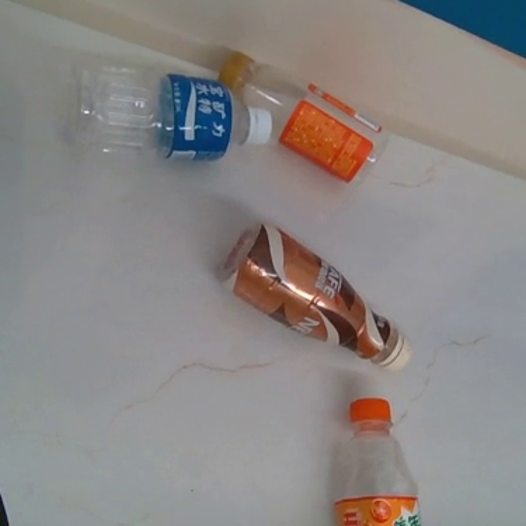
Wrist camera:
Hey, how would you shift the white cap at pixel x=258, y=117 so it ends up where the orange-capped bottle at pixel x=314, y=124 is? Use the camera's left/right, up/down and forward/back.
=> right by 4.8 centimetres / down by 0.2 centimetres / forward by 1.4 centimetres
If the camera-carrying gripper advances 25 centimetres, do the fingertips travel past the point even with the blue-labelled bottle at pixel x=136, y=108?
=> no
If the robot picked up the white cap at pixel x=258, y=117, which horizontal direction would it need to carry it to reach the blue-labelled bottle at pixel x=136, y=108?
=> left
